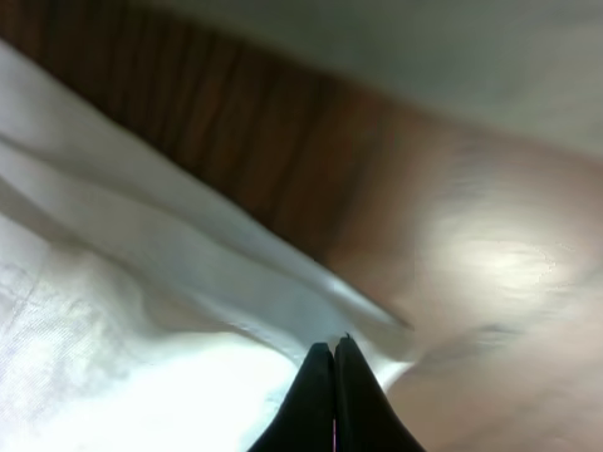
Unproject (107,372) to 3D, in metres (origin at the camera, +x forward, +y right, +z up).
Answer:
(0.118, -0.054, -0.041)

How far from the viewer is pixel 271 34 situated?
7.9cm

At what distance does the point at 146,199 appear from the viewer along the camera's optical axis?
0.314 ft

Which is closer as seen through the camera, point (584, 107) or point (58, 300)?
point (584, 107)

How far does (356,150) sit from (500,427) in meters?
0.091

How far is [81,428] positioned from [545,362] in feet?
0.450

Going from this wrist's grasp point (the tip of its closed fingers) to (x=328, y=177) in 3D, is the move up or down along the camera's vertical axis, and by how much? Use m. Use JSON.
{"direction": "up", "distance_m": 0.045}

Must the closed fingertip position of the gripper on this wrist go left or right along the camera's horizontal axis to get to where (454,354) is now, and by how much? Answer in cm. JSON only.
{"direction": "right", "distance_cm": 3.4}

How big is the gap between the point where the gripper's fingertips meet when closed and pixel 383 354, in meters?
0.019

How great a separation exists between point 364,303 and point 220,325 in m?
0.038

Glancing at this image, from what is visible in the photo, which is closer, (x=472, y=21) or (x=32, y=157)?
(x=472, y=21)

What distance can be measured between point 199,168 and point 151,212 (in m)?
0.016

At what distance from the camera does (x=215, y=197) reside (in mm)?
94

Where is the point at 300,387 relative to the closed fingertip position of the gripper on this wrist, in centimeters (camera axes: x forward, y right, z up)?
(-2.4, -0.7, 0.6)

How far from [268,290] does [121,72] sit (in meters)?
0.058

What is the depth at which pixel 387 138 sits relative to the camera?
0.278ft

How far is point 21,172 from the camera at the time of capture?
97 millimetres

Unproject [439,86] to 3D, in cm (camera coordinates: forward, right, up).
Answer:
(7.9, 2.8, 2.8)

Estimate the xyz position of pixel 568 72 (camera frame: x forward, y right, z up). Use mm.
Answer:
(75, 52, 30)

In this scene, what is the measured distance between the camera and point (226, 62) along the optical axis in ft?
0.270

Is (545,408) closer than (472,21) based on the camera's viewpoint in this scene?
No

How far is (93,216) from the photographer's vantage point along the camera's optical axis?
0.325 ft

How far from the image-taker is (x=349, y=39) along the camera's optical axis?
7.8 centimetres

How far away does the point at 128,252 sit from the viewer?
0.332 feet
